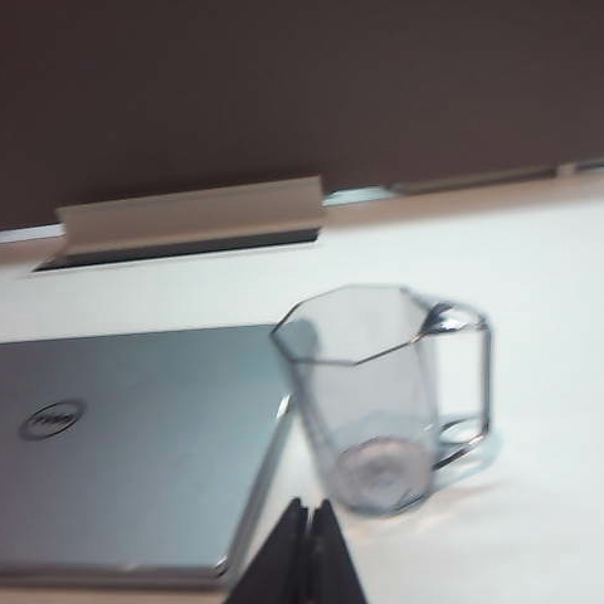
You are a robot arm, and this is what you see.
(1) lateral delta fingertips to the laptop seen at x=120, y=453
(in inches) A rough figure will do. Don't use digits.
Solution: left: six inches
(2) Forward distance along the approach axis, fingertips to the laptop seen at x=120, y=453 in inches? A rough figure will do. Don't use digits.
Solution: seven inches
